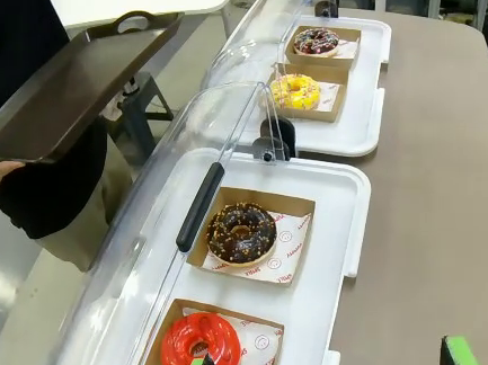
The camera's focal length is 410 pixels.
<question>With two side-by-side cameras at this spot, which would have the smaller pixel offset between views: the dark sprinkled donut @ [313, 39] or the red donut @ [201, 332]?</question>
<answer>the dark sprinkled donut</answer>
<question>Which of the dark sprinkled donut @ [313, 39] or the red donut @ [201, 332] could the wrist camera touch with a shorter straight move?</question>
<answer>the red donut</answer>
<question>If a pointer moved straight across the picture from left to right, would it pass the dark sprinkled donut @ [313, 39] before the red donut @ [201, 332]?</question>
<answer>no</answer>
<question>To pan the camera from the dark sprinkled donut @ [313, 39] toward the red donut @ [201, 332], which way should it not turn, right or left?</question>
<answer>right</answer>
